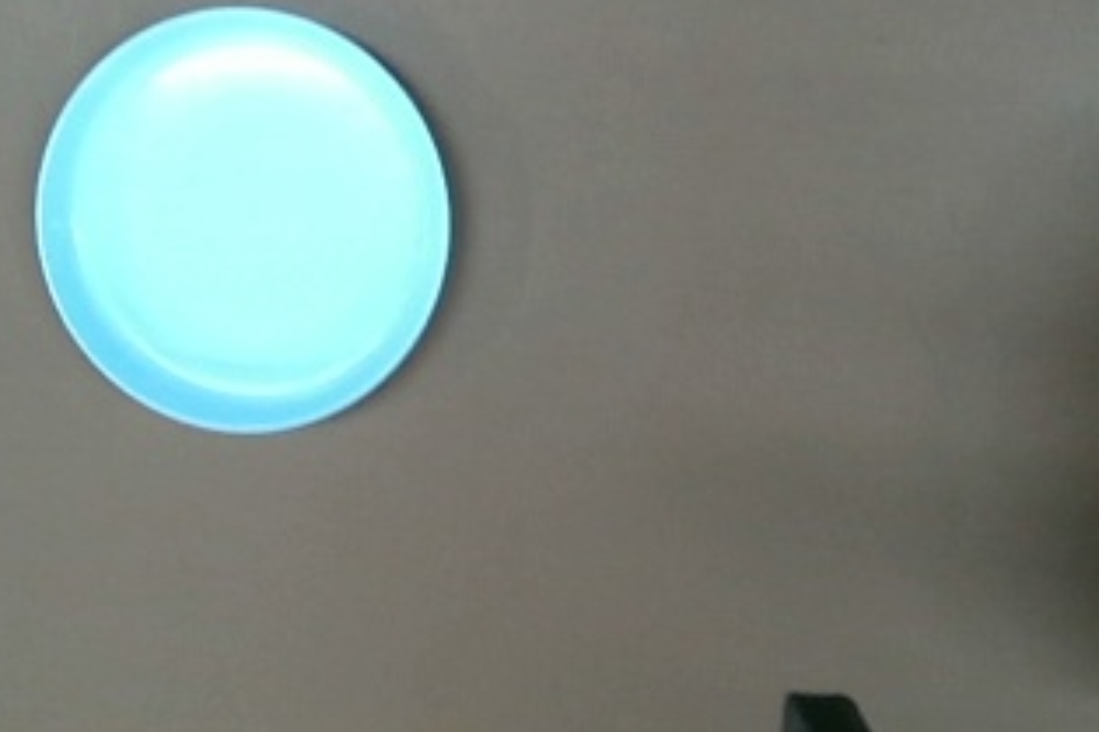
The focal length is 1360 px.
Prompt: width check, the light blue plate at column 239, row 197 vs 30 cm: is it wider
Response: no

